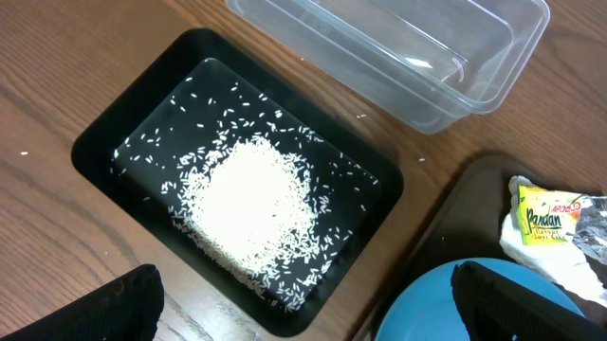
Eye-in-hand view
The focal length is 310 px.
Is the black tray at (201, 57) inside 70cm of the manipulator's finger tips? Yes
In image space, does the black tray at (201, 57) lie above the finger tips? Yes
